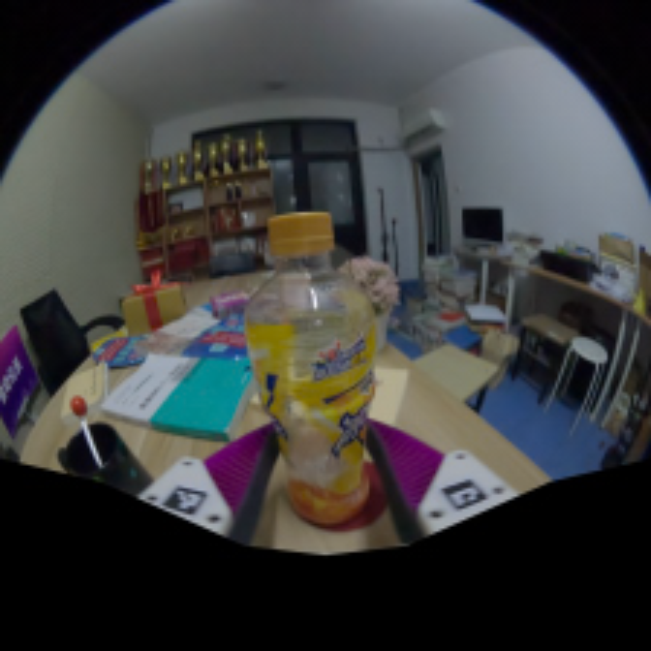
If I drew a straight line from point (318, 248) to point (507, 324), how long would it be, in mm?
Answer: 1982 mm
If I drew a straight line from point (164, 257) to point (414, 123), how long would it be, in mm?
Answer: 3556 mm
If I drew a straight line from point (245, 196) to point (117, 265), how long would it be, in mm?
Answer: 1684 mm
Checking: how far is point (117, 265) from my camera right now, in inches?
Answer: 74.7 in
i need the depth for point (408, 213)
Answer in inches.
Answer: 130.1 in
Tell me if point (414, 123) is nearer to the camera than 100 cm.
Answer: nope
